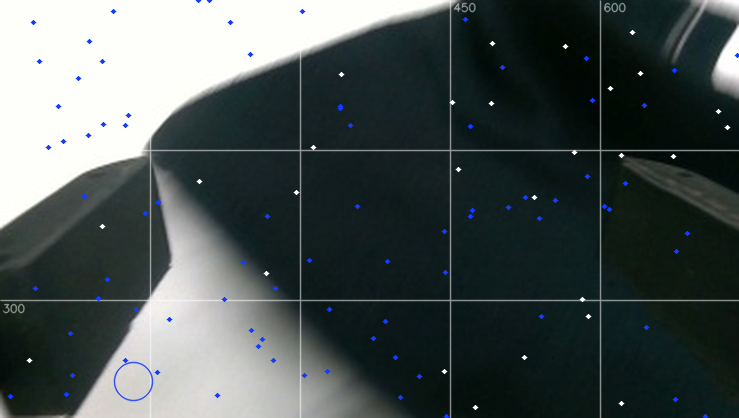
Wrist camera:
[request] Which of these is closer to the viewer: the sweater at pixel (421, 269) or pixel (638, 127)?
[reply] The sweater at pixel (421, 269).
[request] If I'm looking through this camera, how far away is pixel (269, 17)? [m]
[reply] 0.263 meters.
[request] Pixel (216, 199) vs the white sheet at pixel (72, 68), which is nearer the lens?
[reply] Pixel (216, 199).
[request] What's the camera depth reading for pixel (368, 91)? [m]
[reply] 0.192 meters.
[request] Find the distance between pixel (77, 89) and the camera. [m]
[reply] 0.207 meters.
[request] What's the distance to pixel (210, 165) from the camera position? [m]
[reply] 0.167 meters.
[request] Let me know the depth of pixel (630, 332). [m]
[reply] 0.156 meters.
